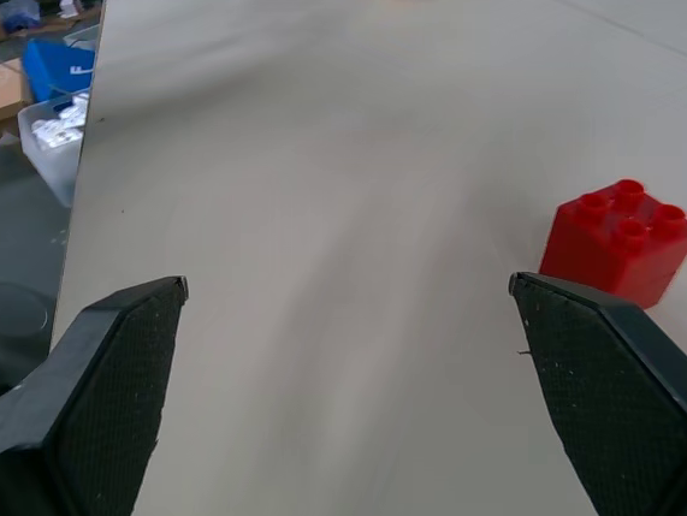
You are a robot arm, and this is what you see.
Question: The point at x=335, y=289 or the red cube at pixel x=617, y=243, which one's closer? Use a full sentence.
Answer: Measured from the camera, the closer of the red cube at pixel x=617, y=243 and the point at x=335, y=289 is the red cube at pixel x=617, y=243.

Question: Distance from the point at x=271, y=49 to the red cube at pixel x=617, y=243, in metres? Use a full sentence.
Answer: A string stretched from the red cube at pixel x=617, y=243 to the point at x=271, y=49 would measure 0.322 metres.

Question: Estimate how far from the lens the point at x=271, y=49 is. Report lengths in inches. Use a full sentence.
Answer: In camera coordinates, the point at x=271, y=49 has a depth of 15.2 inches.

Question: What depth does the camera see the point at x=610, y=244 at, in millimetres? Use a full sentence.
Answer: In this image, the depth of the point at x=610, y=244 is roughly 156 millimetres.

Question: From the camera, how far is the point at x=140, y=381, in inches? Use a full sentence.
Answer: From where the picture was taken, the point at x=140, y=381 is about 3.0 inches away.

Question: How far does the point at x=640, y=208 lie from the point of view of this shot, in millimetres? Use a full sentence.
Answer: The point at x=640, y=208 lies at roughly 164 millimetres from the camera.

